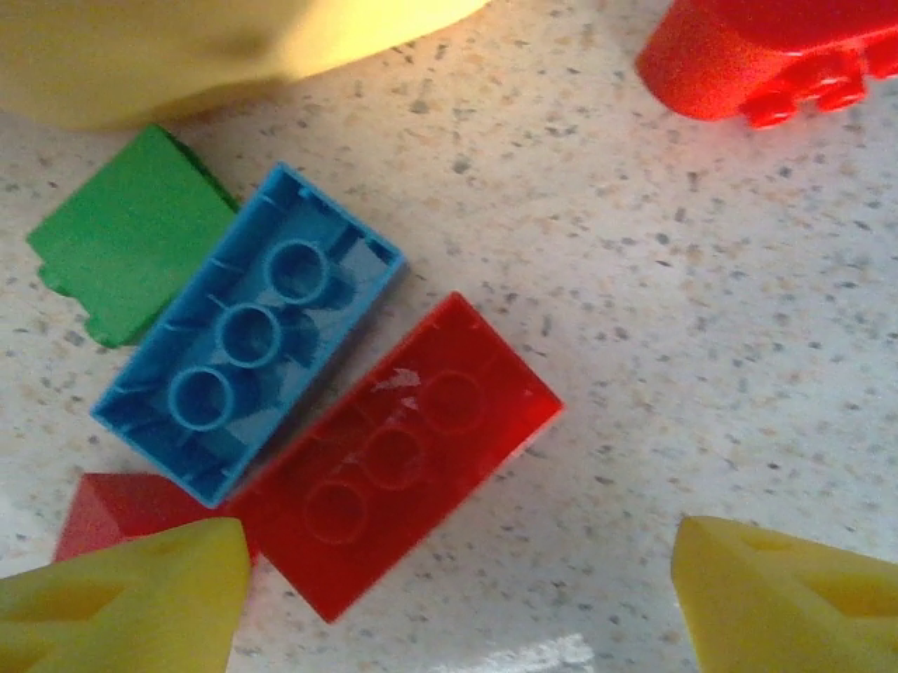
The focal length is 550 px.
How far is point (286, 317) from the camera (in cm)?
11.2
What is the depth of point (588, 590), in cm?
13.0
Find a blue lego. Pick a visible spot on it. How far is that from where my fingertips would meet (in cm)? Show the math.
Where the fingertips would meet: at (459, 546), depth ≈ 9.3 cm
Blue lego: at (239, 349), depth ≈ 11.0 cm
Forward = object depth - fingertip depth = 11.0 - 9.3 = 1.7 cm
Right of the fingertips ≈ -4.4 cm
Down from the fingertips ≈ -3.3 cm
Total distance = sqrt(forward^2 + right^2 + down^2) = sqrt(1.7^2 + (-4.4)^2 + (-3.3)^2) = 5.8 cm
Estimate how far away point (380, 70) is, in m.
0.131
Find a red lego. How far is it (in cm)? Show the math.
Position in the image: (451, 405)
Edge pixels: (277, 566), (510, 349)
Apparent size = sqrt((510 - 277)^2 + (566 - 349)^2) = 318 px
Actual size ≈ 6.3 cm
Depth = focal length * actual size / apparent size = 550 * 6.3 / 318 = 10.9 cm
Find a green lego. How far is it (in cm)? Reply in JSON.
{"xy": [119, 248], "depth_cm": 11.6}
